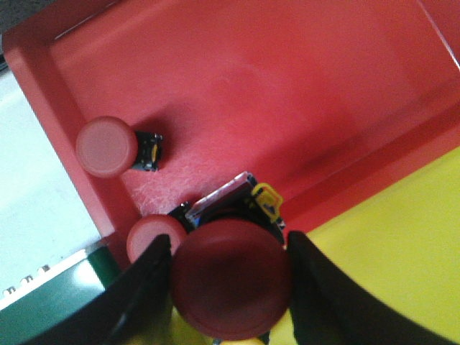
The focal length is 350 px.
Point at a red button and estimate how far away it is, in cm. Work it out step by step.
Pixel: (231, 269)
Edge pixels: (170, 279), (290, 279)
Apparent span = 290 − 170 = 120 px
True span ≈ 3.4 cm
Depth = focal length × true span ÷ apparent span = 350 × 3.4 ÷ 120 = 9.9 cm
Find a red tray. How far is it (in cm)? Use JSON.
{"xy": [329, 98], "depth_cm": 29.1}
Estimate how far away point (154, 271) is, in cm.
8.8
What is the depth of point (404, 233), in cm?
28.8
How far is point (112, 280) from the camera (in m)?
0.23
